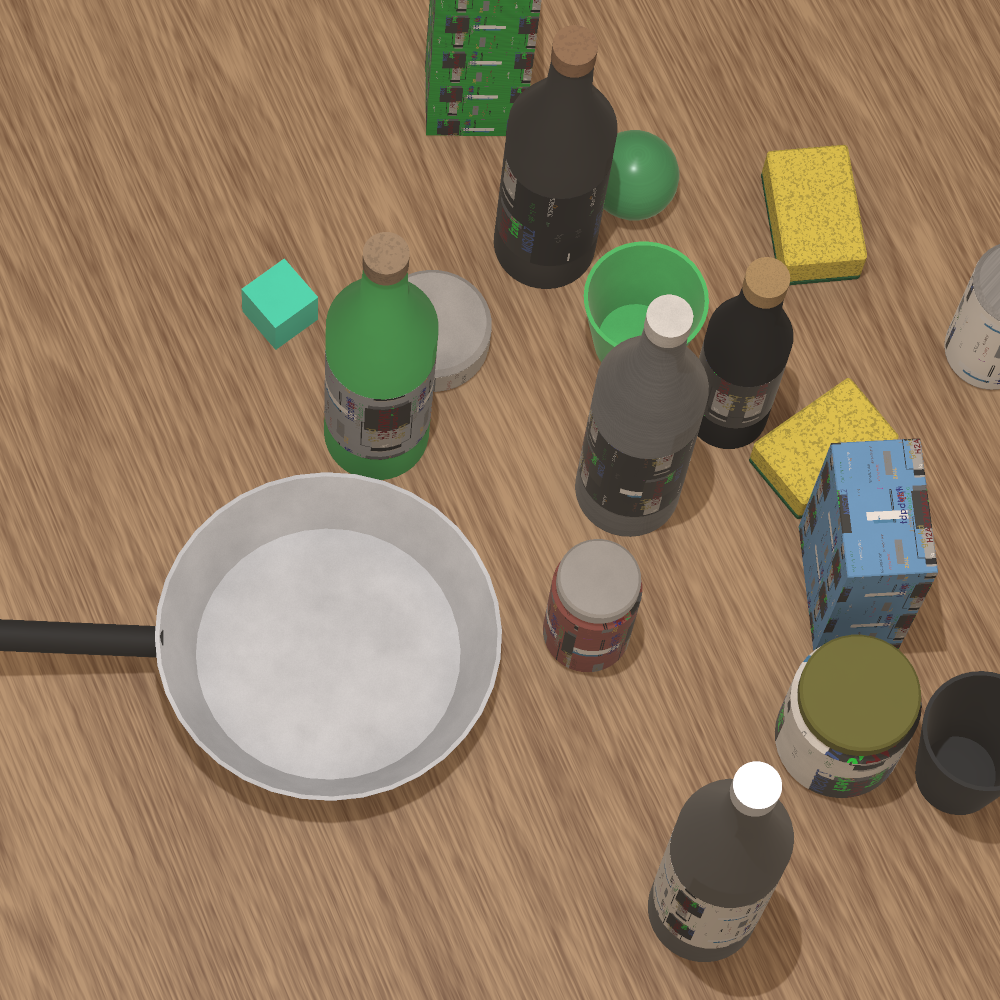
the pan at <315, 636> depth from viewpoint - 2.4 meters.
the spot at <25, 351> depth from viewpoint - 2.4 meters.
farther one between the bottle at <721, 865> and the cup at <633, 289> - The cup.
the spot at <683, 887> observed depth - 2.2 meters.
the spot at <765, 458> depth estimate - 2.4 meters.
